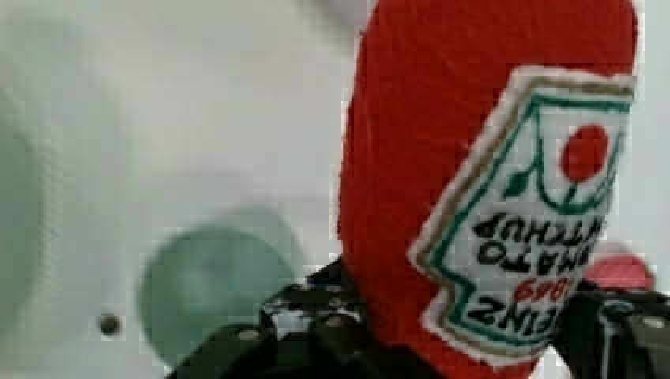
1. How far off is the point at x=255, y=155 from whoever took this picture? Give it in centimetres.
38.1cm
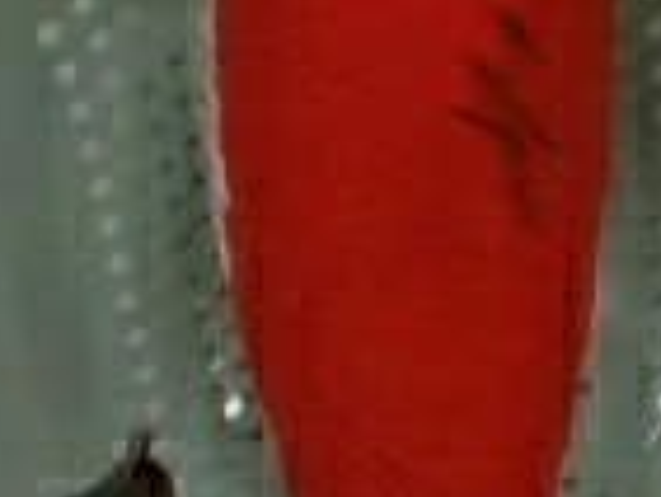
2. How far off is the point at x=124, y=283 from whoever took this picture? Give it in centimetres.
28.3cm
